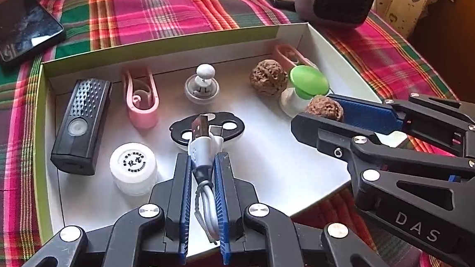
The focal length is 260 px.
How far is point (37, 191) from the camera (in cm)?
9.9
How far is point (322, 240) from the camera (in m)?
0.06
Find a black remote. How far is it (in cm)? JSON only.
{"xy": [80, 131], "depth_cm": 14.0}
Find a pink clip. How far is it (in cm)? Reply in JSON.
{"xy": [142, 100], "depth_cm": 17.6}
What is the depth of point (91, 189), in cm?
13.8
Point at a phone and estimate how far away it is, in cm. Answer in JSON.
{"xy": [23, 30], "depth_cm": 22.5}
